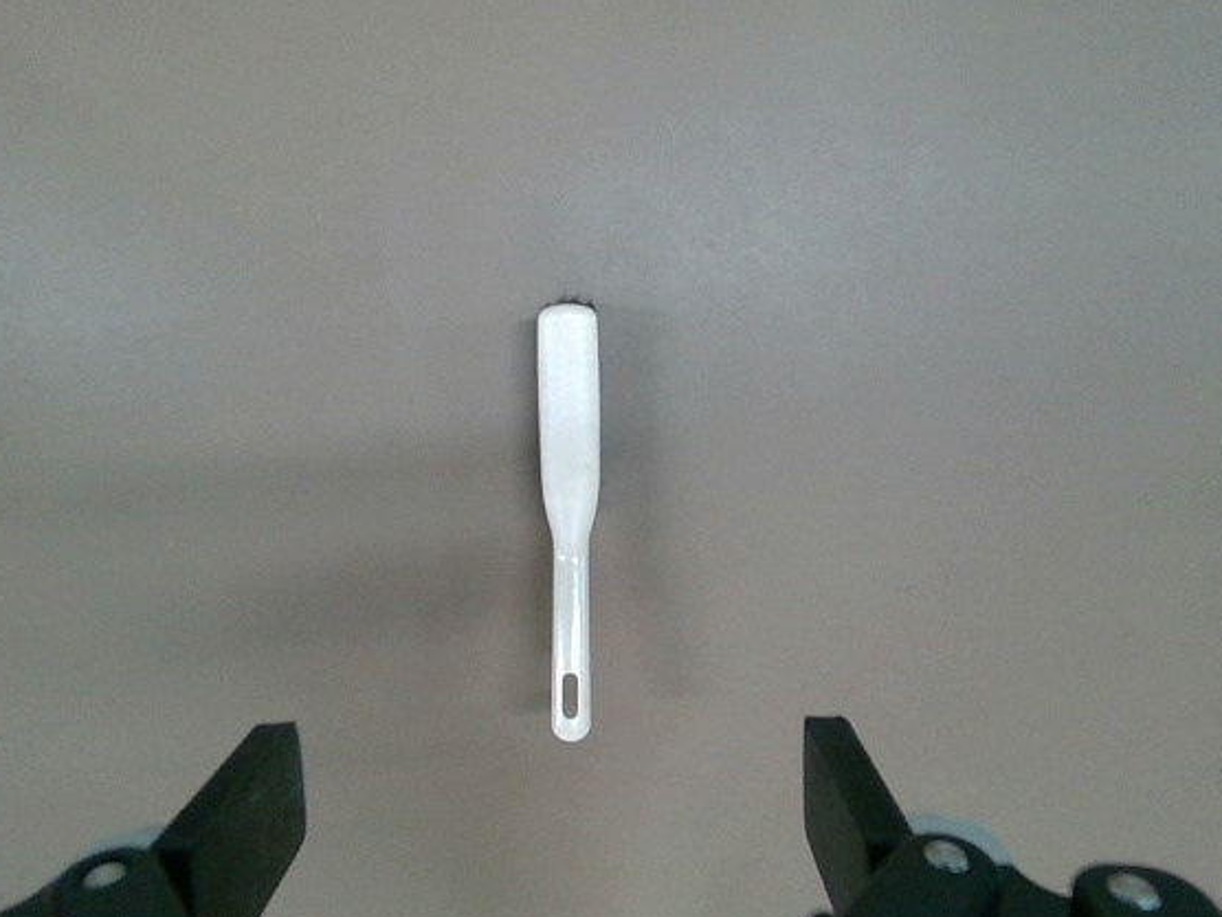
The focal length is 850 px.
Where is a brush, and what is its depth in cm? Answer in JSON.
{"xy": [568, 511], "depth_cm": 55.2}
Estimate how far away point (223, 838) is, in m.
0.119
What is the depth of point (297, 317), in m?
0.589
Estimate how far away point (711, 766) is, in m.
0.630
